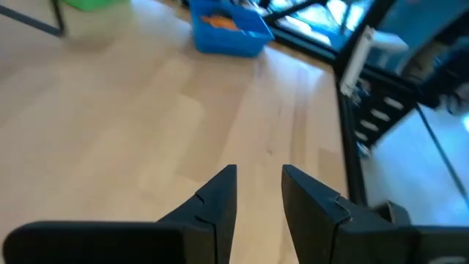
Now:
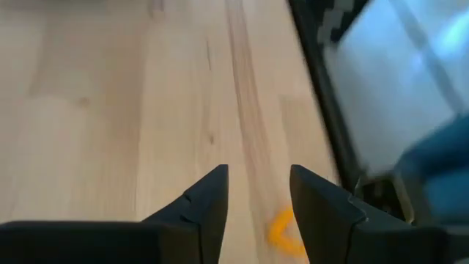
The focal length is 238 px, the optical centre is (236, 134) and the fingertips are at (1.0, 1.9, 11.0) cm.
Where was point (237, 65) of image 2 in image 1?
[296, 121]
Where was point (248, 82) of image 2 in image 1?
[301, 132]
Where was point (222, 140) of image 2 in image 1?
[277, 155]
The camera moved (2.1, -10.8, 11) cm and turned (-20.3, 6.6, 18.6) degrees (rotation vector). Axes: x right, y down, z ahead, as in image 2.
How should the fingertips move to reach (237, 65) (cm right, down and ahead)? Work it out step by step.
Match in image 1: (296, 121)
Lens distortion: small
Without the rotation = (296, 121) rotated by (20.3, -6.6, -18.6) degrees = (250, 17)
Parallax in y = 17 - 65 = -48 px
Pixels from centre = 17 - 134 = -117 px
Depth = (focal length * move down - pixels from centre * move ahead) / parallax = (238 * (-10.8) - (-117) * 11) / (-48) = (-2570.4 - (-1287)) / (-48) = -1283.4 / (-48) = 26.7 cm
Right of the camera = (x - centre x) * depth / focal length = (237 - 236) * 26.7 / 238 = 0.1 cm
Down from the camera = (y - centre y) * depth / focal length = (65 - 134) * 26.7 / 238 = -7.7 cm
Offset = (right, down, depth) - fingertips = (0.1, -7.7, 26.7) - (1.0, 1.9, 11.0) = (-0.9, -9.6, 15.7) cm
Between the fingers? no
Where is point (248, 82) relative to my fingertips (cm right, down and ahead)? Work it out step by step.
Match in image 1: (301, 132)
Lens distortion: small
Without the rotation = (301, 132) rotated by (20.3, -6.6, -18.6) degrees = (258, 28)
Parallax in y = 28 - 82 = -54 px
Pixels from centre = 28 - 134 = -106 px
Depth = (focal length * move down - pixels from centre * move ahead) / parallax = (238 * (-10.8) - (-106) * 11) / (-54) = (-2570.4 - (-1166)) / (-54) = -1404.4 / (-54) = 26.0 cm
Right of the camera = (x - centre x) * depth / focal length = (248 - 236) * 26.0 / 238 = 1.3 cm
Down from the camera = (y - centre y) * depth / focal length = (82 - 134) * 26.0 / 238 = -5.7 cm
Offset = (right, down, depth) - fingertips = (1.3, -5.7, 26.0) - (1.0, 1.9, 11.0) = (0.3, -7.6, 15.0) cm
Between the fingers? no
